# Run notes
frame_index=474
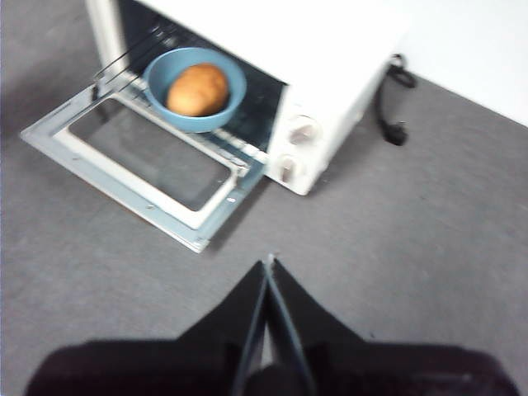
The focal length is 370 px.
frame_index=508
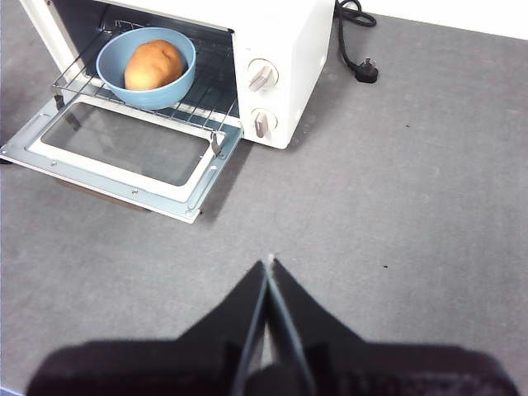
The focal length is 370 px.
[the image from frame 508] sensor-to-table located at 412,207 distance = 508 mm
